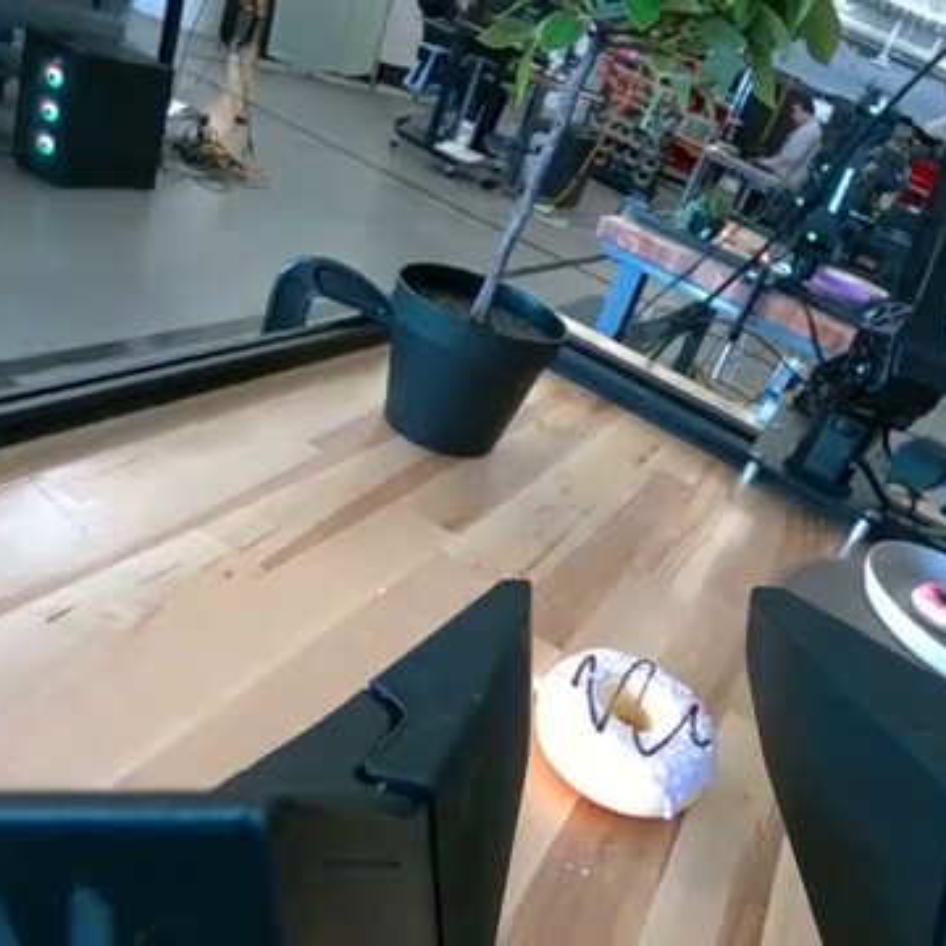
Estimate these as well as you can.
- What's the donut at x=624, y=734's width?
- Close to 8.6 centimetres.
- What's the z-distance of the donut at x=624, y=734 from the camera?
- About 37.2 centimetres.
